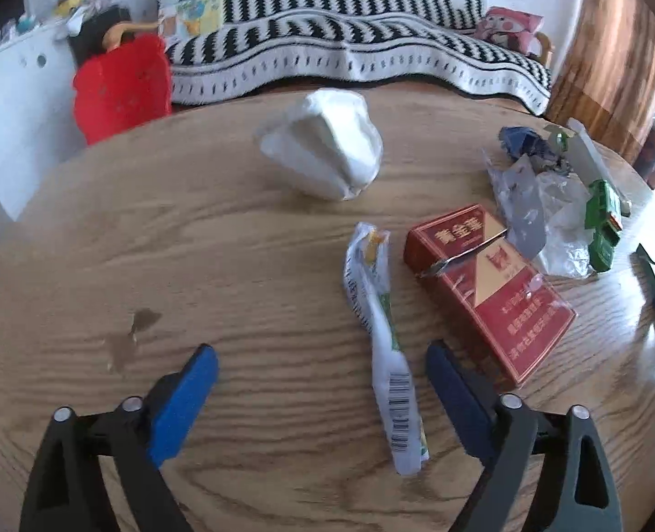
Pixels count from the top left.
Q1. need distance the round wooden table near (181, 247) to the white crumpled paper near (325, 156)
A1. About 3.9 inches, straight-line.

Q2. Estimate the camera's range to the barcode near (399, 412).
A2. Approximately 3.5 inches.

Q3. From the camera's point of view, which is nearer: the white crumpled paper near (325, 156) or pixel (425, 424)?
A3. The closer one is pixel (425, 424).

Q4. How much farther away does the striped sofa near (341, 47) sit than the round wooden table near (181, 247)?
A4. That's about 17.9 inches.

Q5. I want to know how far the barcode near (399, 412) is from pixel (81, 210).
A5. Estimated: 11.3 inches.

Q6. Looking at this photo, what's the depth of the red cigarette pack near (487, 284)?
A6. Approximately 4.4 inches.

